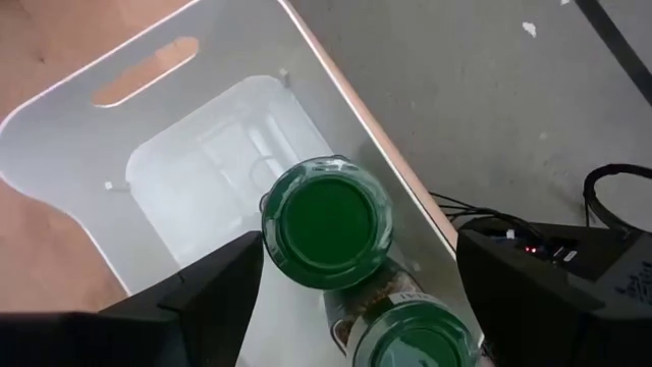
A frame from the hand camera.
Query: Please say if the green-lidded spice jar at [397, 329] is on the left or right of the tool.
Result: Right.
